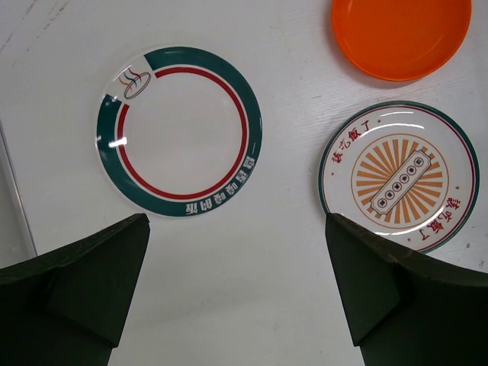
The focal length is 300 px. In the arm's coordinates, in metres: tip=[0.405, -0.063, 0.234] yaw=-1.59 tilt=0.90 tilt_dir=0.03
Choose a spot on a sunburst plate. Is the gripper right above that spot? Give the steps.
Sunburst plate: pixel (398, 178)
Where the gripper would land: (253, 201)
Offset right in the picture ≈ 0.173 m
Offset up in the picture ≈ 0.027 m
Picture right, in the arm's axes = (cos(yaw), sin(yaw)) = (cos(-1.59), sin(-1.59)) = (-0.019, -1.000)
Picture up, in the arm's axes = (-sin(yaw), cos(yaw)) = (1.000, -0.019)
Move = offset right × picture right + offset up × picture up = 0.173 × (-0.019, -1.000) + 0.027 × (1.000, -0.019) = (0.024, -0.174) m
New position = tip + move = (0.405, -0.063) + (0.024, -0.174) = (0.429, -0.237) m
Distance to move = √(0.024² + (-0.174)²) = 0.176 m
Lined up (within 0.02 m)? 0.176 ≥ 0.02, so no
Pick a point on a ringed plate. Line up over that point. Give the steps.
Ringed plate: pixel (179, 132)
Where the gripper would land: (253, 201)
Offset right in the picture ≈ -0.088 m
Offset up in the picture ≈ 0.085 m
Picture right, in the arm's axes = (cos(yaw), sin(yaw)) = (cos(-1.59), sin(-1.59)) = (-0.019, -1.000)
Picture up, in the arm's axes = (-sin(yaw), cos(yaw)) = (1.000, -0.019)
Move = offset right × picture right + offset up × picture up = -0.088 × (-0.019, -1.000) + 0.085 × (1.000, -0.019) = (0.087, 0.086) m
New position = tip + move = (0.405, -0.063) + (0.087, 0.086) = (0.492, 0.023) m
Distance to move = √(0.087² + 0.086²) = 0.122 m
Lined up already (within 0.02 m)? 0.122 ≥ 0.02, so no
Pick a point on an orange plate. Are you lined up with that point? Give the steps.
Orange plate: pixel (400, 34)
Where the gripper would land: (253, 201)
Offset right in the picture ≈ 0.173 m
Offset up in the picture ≈ 0.192 m
Picture right, in the arm's axes = (cos(yaw), sin(yaw)) = (cos(-1.59), sin(-1.59)) = (-0.019, -1.000)
Picture up, in the arm's axes = (-sin(yaw), cos(yaw)) = (1.000, -0.019)
Move = offset right × picture right + offset up × picture up = 0.173 × (-0.019, -1.000) + 0.192 × (1.000, -0.019) = (0.189, -0.177) m
New position = tip + move = (0.405, -0.063) + (0.189, -0.177) = (0.594, -0.240) m
Distance to move = √(0.189² + (-0.177)²) = 0.259 m
Lined up (within 0.02 m)? 0.259 ≥ 0.02, so no
